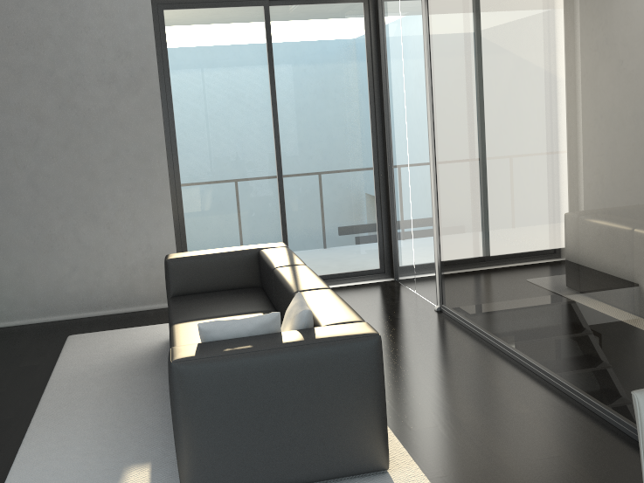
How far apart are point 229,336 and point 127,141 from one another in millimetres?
3716

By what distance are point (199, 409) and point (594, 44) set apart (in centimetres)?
245

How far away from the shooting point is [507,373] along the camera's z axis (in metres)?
4.66

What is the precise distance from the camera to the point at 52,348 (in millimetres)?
5926

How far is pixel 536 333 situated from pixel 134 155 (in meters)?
3.86

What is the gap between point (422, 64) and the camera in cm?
603

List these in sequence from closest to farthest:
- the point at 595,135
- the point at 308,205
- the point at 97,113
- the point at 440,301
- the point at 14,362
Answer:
the point at 595,135
the point at 14,362
the point at 440,301
the point at 97,113
the point at 308,205

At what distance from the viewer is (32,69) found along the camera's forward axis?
648 centimetres

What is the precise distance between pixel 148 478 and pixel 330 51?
180 inches

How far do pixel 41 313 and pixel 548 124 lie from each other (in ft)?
15.4

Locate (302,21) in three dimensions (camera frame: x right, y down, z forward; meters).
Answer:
(-0.17, -1.99, 6.99)

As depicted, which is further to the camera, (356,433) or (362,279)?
(362,279)

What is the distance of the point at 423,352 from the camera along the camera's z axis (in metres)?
5.17

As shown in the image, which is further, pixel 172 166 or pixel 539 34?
pixel 172 166

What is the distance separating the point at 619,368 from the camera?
372 centimetres

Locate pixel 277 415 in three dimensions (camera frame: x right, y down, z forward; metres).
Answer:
(-0.19, 0.74, 3.31)

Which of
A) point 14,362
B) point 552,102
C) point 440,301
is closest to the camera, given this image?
point 552,102

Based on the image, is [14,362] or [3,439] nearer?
[3,439]

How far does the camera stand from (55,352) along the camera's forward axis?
19.1 ft

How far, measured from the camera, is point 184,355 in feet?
10.7

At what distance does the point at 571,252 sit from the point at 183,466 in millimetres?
2226

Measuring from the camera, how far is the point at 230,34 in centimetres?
686

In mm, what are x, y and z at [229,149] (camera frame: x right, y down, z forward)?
(-836, -830, 7007)
